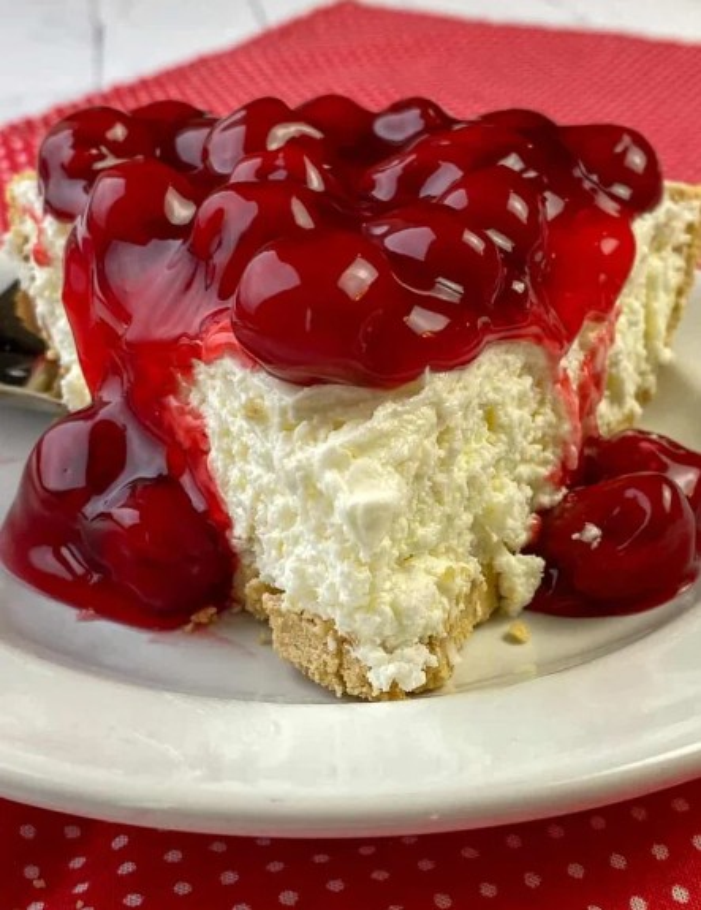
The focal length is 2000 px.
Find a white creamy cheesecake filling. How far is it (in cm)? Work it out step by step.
Location: (386, 492)
Opposite edges: (222, 496), (554, 489)
Size in pixels = √((554 - 222)² + (496 - 489)²) = 332 px
Real size ≈ 3.9 cm
Distance = focal length × real size / size in pixels = 2000 × 3.9 / 332 = 23.5 cm
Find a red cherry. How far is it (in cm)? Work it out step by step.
Location: (315, 307)
Opposite edges: (238, 337), (391, 277)
Size in pixels = √((391 - 238)² + (337 - 277)²) = 164 px
Real size ≈ 1.8 cm
Distance = focal length × real size / size in pixels = 2000 × 1.8 / 164 = 22.0 cm
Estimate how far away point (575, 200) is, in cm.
26.2
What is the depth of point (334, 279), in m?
0.221
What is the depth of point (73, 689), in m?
0.222
